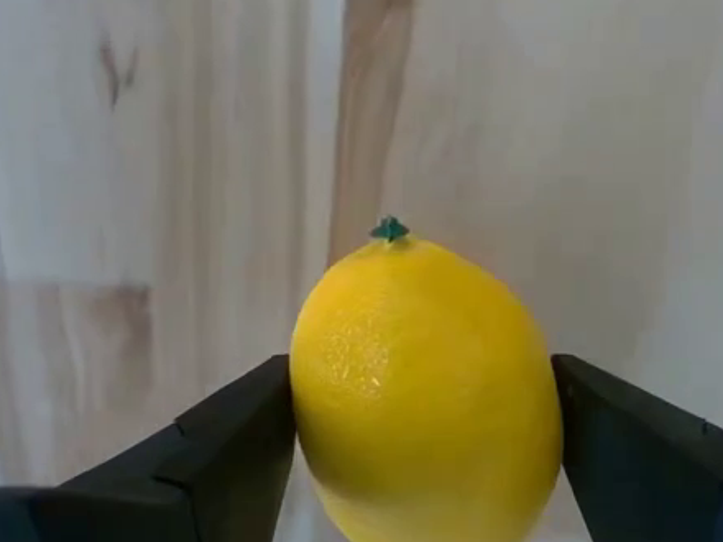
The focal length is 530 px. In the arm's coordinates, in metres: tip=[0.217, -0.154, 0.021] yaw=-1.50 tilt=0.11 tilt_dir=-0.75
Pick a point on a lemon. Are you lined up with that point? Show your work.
Lemon: pixel (426, 401)
Going straight down, the gripper lands at: (429, 383)
Gap right in the picture: about -0.005 m
Gap up in the picture: about 0.009 m (as if seen from straight overhead; perspective puts the point's pixel below the landing spot)
Picture right, in the arm's axes = (cos(yaw), sin(yaw)) = (cos(-1.50), sin(-1.50)) = (0.071, -0.997)
Picture up, in the arm's axes = (-sin(yaw), cos(yaw)) = (0.997, 0.071)
Move = gap right * picture right + gap up * picture up = -0.005 * (0.071, -0.997) + 0.009 * (0.997, 0.071) = (0.009, 0.006) m
New position = tip + move = (0.217, -0.154) + (0.009, 0.006) = (0.226, -0.148) m
Length of the move = sqrt(0.009^2 + 0.006^2) = 0.011 m
Lined up (within 0.02 m)? 0.011 < 0.02, so yes
